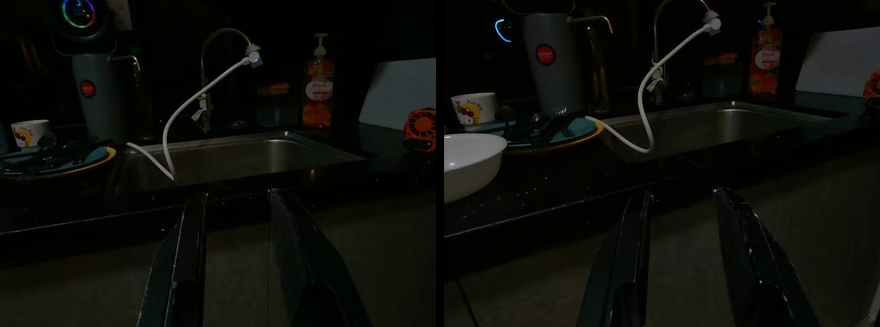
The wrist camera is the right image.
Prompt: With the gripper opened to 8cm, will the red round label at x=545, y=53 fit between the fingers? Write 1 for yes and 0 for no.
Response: 1

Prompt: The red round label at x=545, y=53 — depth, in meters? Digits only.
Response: 0.616

